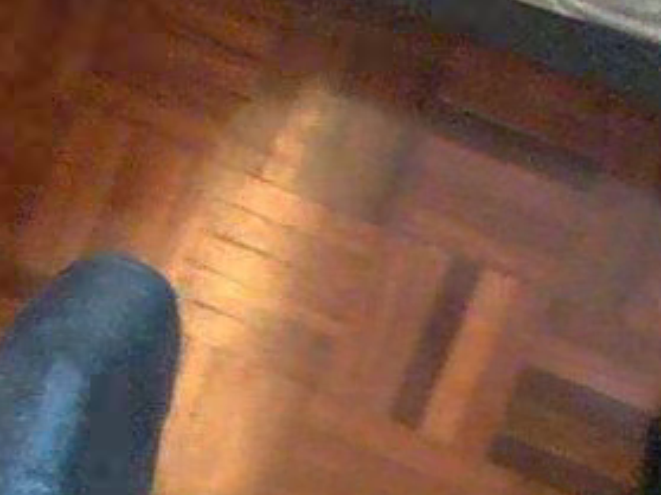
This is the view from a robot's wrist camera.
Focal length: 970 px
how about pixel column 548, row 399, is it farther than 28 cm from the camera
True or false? true
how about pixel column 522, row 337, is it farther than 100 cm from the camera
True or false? false
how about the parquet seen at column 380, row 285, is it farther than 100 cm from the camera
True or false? false
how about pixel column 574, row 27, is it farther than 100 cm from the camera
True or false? false
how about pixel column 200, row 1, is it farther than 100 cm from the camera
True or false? false
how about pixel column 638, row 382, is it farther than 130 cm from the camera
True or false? false
